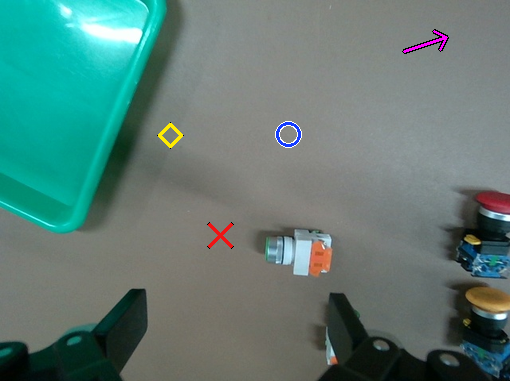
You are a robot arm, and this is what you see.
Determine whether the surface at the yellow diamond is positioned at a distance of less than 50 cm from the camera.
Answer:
yes
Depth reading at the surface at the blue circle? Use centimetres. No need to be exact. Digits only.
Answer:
29
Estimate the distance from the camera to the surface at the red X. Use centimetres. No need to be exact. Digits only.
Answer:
32
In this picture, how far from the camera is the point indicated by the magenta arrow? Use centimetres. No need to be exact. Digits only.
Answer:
26
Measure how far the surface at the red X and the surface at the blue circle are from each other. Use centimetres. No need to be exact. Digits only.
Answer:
12
